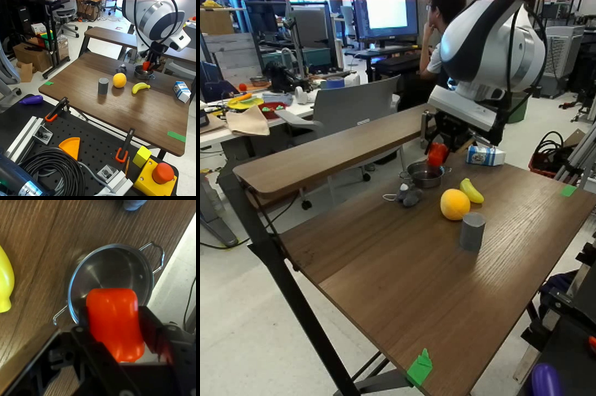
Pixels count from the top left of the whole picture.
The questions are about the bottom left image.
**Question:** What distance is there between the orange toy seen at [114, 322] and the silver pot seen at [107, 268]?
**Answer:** It comes to 9.0 centimetres.

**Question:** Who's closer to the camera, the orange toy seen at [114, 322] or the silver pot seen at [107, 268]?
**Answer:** The orange toy.

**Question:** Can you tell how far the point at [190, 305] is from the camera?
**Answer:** I'd say 133.8 centimetres.

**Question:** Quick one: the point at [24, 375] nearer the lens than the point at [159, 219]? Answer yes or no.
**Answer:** yes

